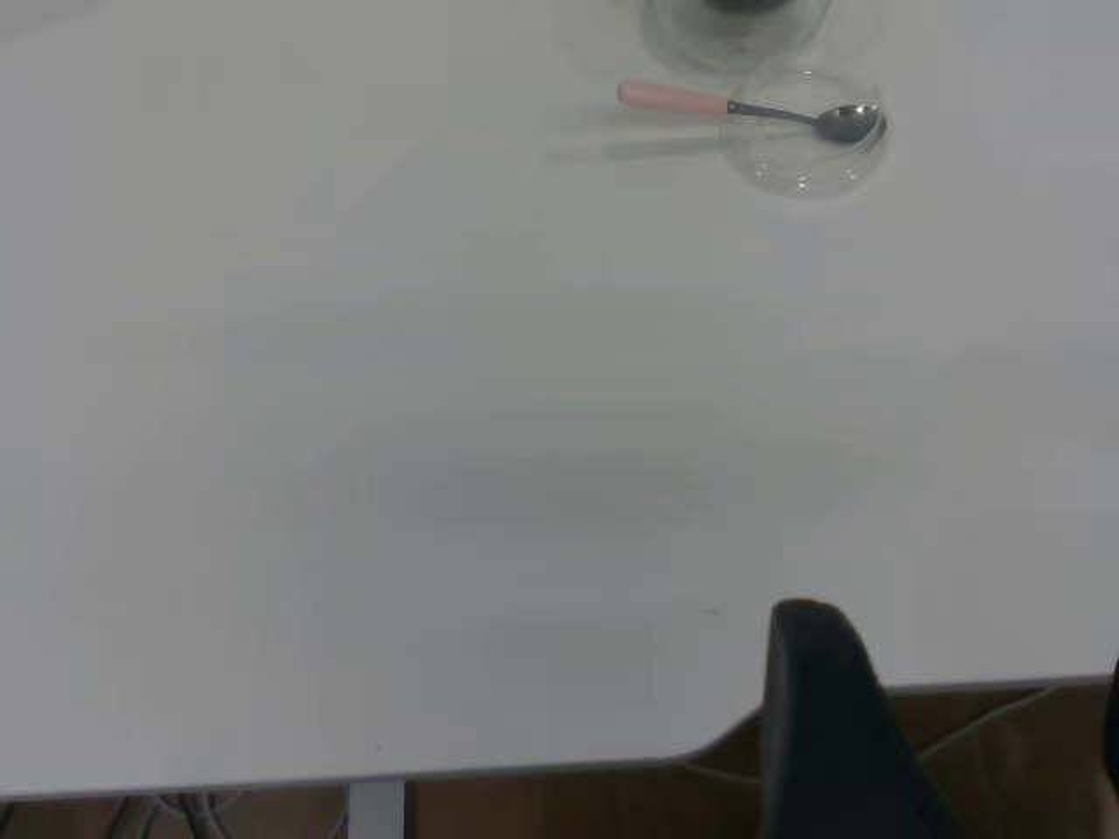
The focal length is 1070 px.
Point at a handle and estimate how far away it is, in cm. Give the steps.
Position in the image: (658, 97)
Edge pixels: (617, 92), (728, 105)
Span in pixels = sqrt((728 - 617)**2 + (105 - 92)**2) = 112 px
Actual span ~ 6.2 cm
Distance = focal length * actual span / span in pixels = 1070 * 6.2 / 112 = 59.2 cm
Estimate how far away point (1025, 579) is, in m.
0.478
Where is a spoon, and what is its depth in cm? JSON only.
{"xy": [845, 123], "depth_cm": 58.8}
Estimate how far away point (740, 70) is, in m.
0.610
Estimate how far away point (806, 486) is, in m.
0.499
